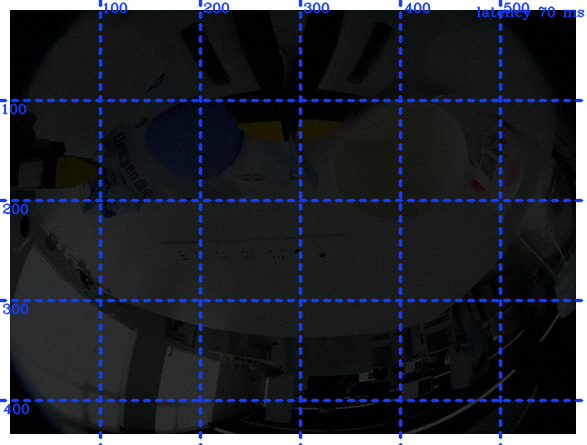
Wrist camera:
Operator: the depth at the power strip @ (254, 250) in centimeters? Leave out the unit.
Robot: 25.9
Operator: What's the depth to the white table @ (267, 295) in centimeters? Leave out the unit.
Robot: 36.9
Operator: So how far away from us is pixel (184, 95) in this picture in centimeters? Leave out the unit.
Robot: 11.3
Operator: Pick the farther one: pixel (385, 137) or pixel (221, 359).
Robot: pixel (221, 359)
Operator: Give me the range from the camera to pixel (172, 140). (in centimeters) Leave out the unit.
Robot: 13.5
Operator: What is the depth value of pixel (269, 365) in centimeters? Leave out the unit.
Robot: 262.3
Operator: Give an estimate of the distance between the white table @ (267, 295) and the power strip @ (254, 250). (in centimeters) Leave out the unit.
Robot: 15.6
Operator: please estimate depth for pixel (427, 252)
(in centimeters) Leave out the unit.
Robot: 24.6
